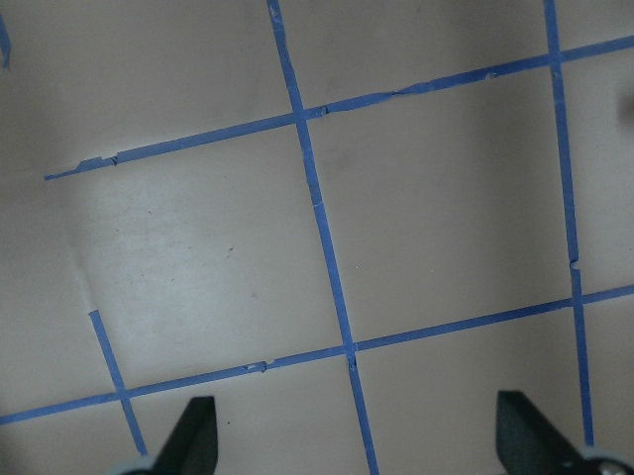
Say whether the surface at (207, 148) is located less than 64 cm from the camera that shot this.

Yep

How far does the surface at (214, 188) sit from the surface at (104, 75)?

It's about 14.0 cm.

What's the distance to the surface at (104, 75) from the camera position?

41.9 cm or so.

What depth would a depth sensor at the camera report for the surface at (214, 188)?

It's roughly 44.4 cm from the lens.

The surface at (385, 456) to the surface at (185, 251), how far?

Roughly 31.5 cm.

Tell me the distance from the viewpoint to the surface at (185, 251).

I'd estimate 45.8 cm.

Can you measure the surface at (495, 24) to the surface at (207, 148)?

The distance is about 28.6 cm.

How far back from the lens is the surface at (111, 225)?

That's 45.2 cm.

